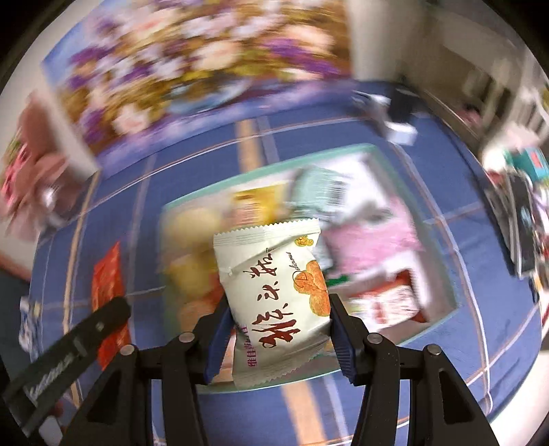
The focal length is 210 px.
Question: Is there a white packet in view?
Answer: yep

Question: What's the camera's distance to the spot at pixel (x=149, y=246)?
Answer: around 264 mm

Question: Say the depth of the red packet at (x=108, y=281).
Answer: around 126 mm

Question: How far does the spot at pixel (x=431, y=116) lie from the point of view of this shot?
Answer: around 305 mm

